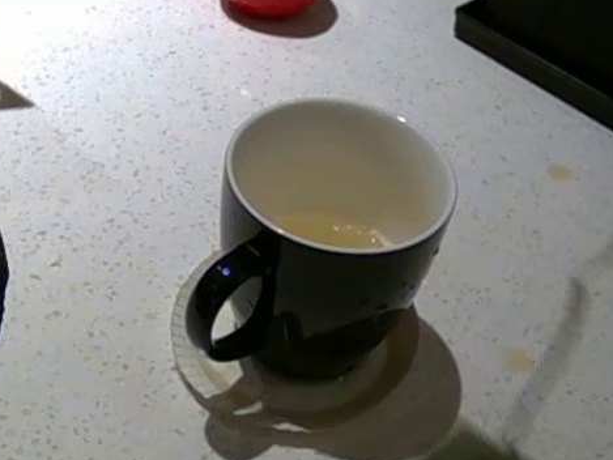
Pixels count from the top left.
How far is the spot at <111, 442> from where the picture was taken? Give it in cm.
34.5

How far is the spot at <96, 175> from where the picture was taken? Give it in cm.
45.8

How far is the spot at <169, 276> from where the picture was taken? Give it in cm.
41.4

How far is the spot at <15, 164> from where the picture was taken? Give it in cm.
45.4

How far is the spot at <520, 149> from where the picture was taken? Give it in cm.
53.0

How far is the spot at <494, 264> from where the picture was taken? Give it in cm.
45.5

